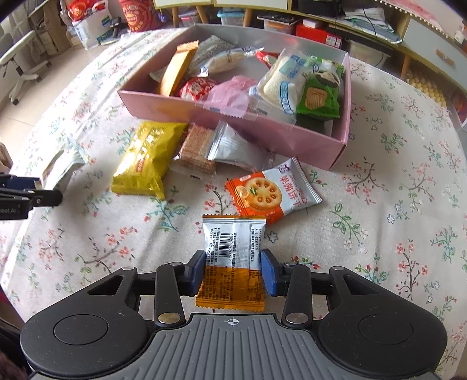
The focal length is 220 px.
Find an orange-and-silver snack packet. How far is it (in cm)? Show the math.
Pixel: (233, 257)
Opposite edges: (229, 309), (235, 215)
Apparent size = sqrt((235 - 229)^2 + (309 - 215)^2) = 94 px
Physical size ≈ 6.1 cm
Depth = focal length * physical size / apparent size = 220 * 6.1 / 94 = 14.3 cm
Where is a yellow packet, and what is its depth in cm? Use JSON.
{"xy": [146, 161], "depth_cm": 18.7}
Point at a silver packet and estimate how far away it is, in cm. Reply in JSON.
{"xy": [235, 149], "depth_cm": 18.9}
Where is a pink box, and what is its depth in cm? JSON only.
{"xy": [233, 122], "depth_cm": 18.9}
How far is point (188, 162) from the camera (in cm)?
19.3
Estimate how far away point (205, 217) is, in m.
0.146
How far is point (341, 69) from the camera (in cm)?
22.0
